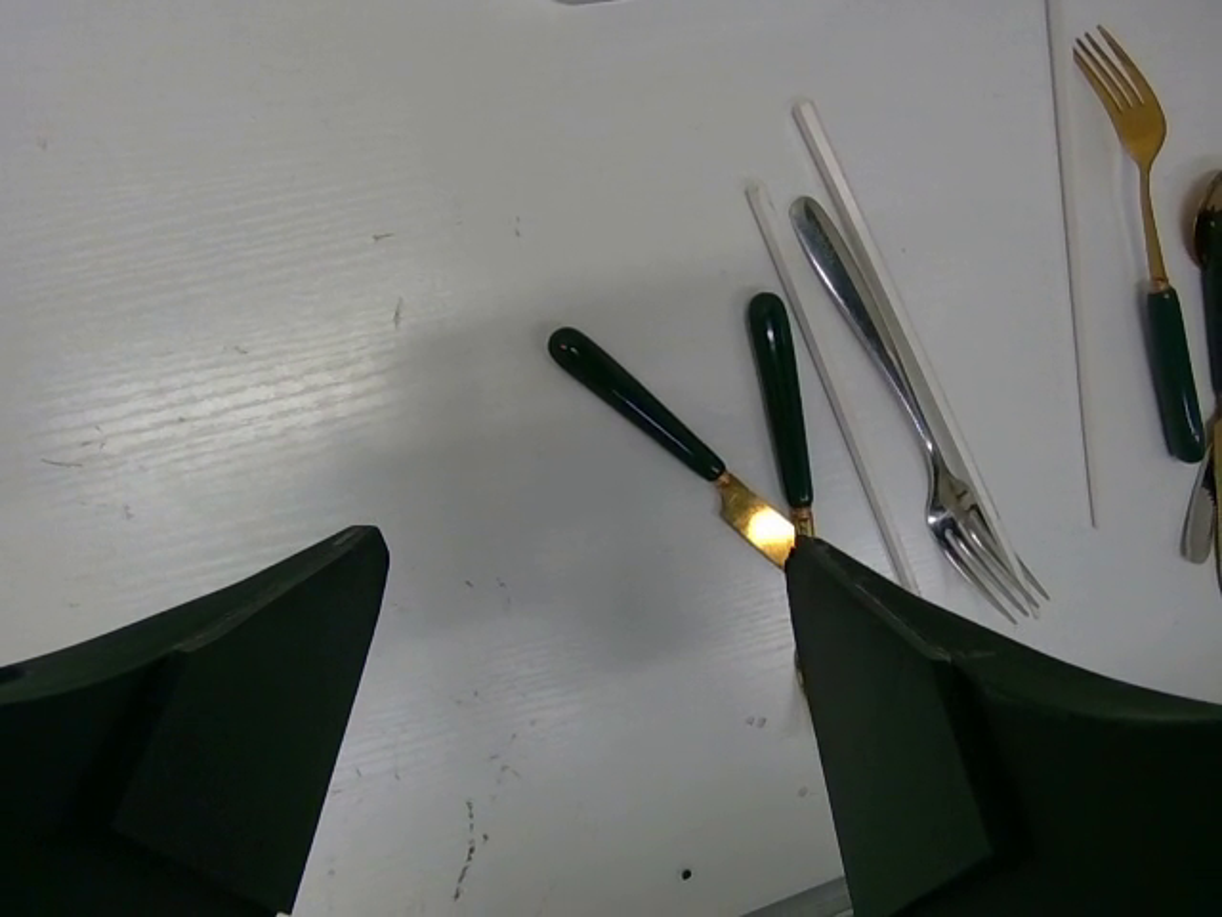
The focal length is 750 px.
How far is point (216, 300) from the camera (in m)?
0.243
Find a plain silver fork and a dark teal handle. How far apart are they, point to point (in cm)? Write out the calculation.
Plain silver fork: pixel (961, 530), depth: about 31.8 cm
Dark teal handle: pixel (569, 348), depth: about 26.4 cm
Difference across the image: about 17.8 cm
Depth difference = 31.8 - 26.4 = 5.4 cm
Total distance = sqrt(difference across the image^2 + depth difference^2) = sqrt(17.8^2 + 5.4^2) = 18.6 cm
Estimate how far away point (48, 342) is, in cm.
23.3
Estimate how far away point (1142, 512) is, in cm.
34.4
